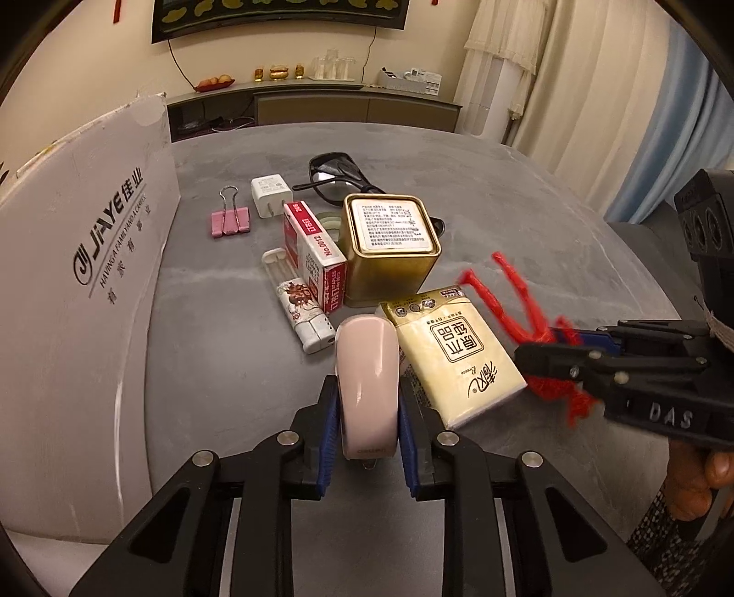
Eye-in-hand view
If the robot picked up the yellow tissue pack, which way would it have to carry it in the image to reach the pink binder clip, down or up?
up

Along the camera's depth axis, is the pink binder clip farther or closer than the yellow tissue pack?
farther

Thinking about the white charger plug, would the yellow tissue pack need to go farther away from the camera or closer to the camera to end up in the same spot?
farther

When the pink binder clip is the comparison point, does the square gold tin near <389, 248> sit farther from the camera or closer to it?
closer

